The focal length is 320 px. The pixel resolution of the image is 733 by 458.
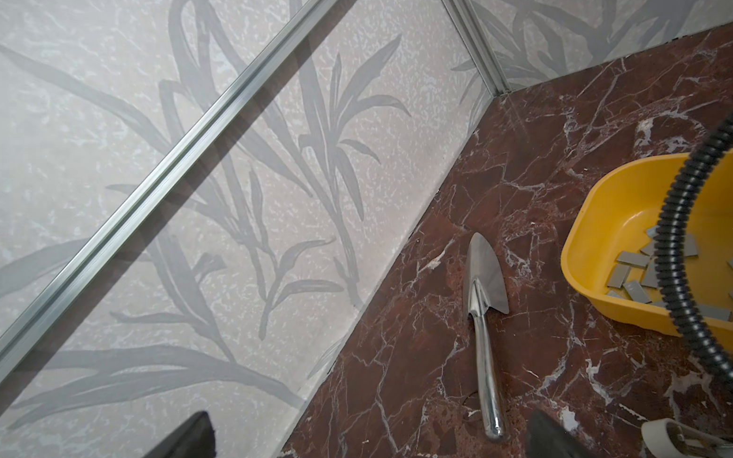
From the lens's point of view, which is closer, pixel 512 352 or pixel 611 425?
pixel 611 425

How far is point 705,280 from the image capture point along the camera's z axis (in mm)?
286

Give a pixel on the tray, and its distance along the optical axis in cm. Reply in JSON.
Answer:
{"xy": [604, 202], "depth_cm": 35.5}

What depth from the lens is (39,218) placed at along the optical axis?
395 millimetres

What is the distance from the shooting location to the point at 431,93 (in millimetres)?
724

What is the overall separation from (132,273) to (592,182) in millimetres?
652

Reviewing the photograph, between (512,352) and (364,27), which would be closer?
(512,352)

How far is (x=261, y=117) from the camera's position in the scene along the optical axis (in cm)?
53.3

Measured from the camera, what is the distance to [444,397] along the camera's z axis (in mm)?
388

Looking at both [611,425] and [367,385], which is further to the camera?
[367,385]

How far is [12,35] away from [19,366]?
1.201 ft

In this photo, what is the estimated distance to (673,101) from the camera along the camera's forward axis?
17.01 inches

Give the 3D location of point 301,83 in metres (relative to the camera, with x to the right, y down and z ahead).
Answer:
(-0.112, -0.234, 0.566)

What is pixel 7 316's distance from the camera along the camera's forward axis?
14.95 inches

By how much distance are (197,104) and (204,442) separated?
0.500 m

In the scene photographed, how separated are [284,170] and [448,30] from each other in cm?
49.5

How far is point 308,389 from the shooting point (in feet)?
1.904

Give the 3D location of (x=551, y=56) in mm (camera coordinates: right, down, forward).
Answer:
(398, -345, 700)
